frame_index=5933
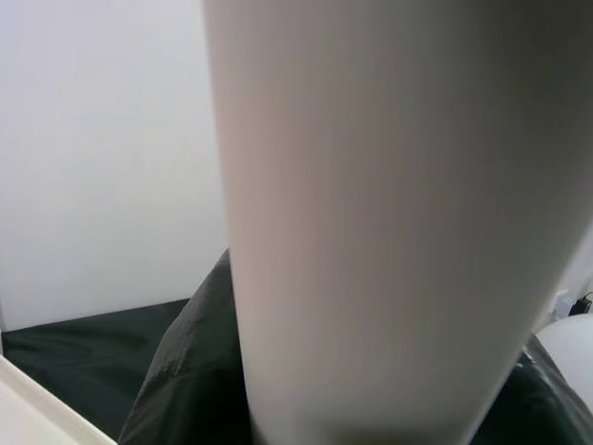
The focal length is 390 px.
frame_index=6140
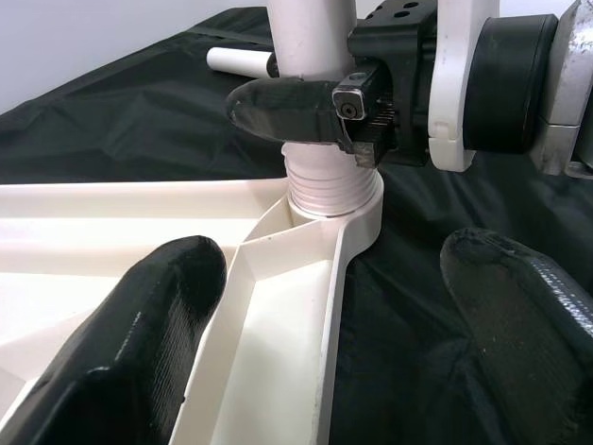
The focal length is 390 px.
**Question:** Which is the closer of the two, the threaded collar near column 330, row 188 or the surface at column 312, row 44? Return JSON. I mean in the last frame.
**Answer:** {"value": "surface at column 312, row 44"}

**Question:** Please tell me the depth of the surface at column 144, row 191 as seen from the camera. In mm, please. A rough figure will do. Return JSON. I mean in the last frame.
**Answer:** {"value_mm": 245}

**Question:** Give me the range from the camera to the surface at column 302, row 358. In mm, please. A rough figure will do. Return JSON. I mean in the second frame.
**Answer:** {"value_mm": 177}

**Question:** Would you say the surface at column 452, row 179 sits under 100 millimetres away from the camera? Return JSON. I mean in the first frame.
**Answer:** {"value": true}

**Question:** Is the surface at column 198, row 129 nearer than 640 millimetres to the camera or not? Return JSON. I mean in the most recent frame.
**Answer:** {"value": true}

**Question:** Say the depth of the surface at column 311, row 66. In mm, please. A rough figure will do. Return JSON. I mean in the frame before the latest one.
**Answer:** {"value_mm": 46}

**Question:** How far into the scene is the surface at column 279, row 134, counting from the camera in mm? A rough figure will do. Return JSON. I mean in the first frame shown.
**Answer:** {"value_mm": 51}

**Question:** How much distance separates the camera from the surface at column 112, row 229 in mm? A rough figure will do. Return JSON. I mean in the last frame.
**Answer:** {"value_mm": 254}

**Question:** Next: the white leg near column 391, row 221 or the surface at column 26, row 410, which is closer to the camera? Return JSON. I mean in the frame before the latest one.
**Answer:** {"value": "white leg near column 391, row 221"}

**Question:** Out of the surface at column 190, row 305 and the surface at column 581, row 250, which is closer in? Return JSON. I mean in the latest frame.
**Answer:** {"value": "surface at column 190, row 305"}

